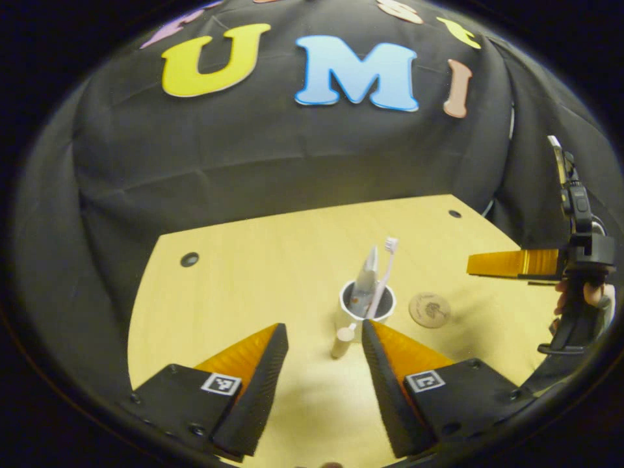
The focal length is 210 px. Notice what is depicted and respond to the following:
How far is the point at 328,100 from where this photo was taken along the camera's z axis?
1.454ft

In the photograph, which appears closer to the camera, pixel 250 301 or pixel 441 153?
pixel 250 301

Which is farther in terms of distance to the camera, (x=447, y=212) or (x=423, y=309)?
(x=447, y=212)

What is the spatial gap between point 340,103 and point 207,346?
0.722 metres

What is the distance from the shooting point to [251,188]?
0.589m

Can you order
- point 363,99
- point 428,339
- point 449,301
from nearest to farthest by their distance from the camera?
point 428,339 < point 449,301 < point 363,99

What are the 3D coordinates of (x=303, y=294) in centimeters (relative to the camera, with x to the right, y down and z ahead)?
(-1.9, 14.4, 41.6)

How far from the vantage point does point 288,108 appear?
45.1 cm

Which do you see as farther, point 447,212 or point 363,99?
point 447,212

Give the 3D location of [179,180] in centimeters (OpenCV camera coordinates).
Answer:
(-39.4, -18.3, 51.1)

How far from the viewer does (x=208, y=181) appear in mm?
541

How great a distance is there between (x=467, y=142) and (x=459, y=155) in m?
0.076

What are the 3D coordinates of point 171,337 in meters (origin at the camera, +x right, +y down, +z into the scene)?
(-0.309, 0.254, 0.324)

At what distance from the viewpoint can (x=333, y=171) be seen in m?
0.602

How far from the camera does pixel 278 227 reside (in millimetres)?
622

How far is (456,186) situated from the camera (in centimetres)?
70.1

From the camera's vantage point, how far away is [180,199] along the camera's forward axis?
1.805 ft

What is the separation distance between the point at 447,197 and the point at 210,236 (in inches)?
37.94

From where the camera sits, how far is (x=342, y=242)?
0.543m

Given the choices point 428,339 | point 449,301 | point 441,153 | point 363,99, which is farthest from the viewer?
point 441,153

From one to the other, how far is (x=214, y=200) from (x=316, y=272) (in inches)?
15.65

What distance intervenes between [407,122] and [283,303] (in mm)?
655

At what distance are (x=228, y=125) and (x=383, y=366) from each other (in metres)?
0.603
